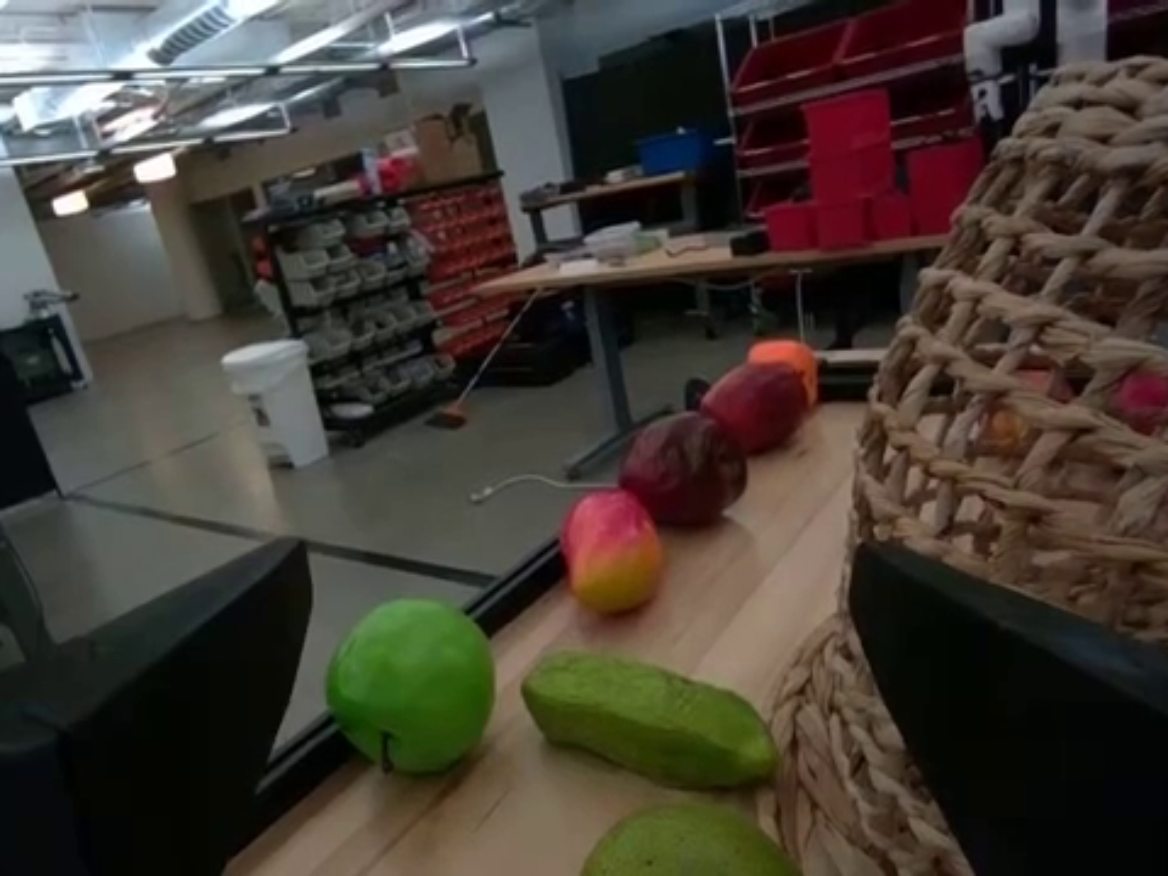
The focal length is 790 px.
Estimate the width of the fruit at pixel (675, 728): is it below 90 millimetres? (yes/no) Yes.
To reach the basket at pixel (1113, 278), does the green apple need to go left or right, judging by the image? Right.
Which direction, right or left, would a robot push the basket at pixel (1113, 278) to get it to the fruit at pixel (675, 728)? Left.
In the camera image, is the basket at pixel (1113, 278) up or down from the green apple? Up.
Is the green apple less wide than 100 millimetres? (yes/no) Yes.
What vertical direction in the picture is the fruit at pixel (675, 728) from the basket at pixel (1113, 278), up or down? Down.
